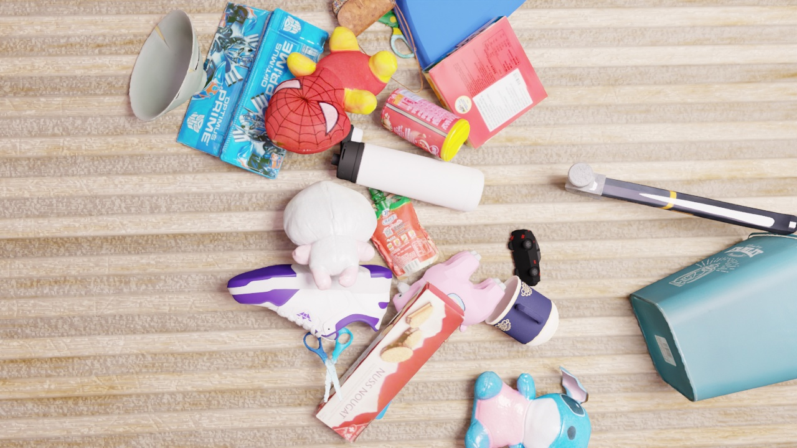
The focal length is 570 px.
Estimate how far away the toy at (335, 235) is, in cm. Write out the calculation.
Opposite edges: (325, 180), (325, 289)
Physical span ≈ 16.0 cm
Span in the image = 289 − 180 = 109 px
Depth = focal length × physical span / span in the image = 570 × 16.0 / 109 = 83.7 cm
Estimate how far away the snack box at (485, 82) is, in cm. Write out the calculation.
Opposite edges: (443, 105), (524, 50)
Physical span ≈ 15.0 cm
Span in the image = √((524 − 443)² + (105 − 50)²) = 98 px
Depth = focal length × physical span / span in the image = 570 × 15.0 / 98 = 87.2 cm
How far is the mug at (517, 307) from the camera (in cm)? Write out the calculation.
Opposite edges: (501, 299), (555, 330)
Physical span ≈ 9.6 cm
Span in the image = √((555 − 501)² + (330 − 299)²) = 62 px
Depth = focal length × physical span / span in the image = 570 × 9.6 / 62 = 88.3 cm
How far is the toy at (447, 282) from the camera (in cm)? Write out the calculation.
Opposite edges: (393, 302), (481, 257)
Physical span ≈ 15.2 cm
Span in the image = √((481 − 393)² + (302 − 257)²) = 99 px
Depth = focal length × physical span / span in the image = 570 × 15.2 / 99 = 87.5 cm
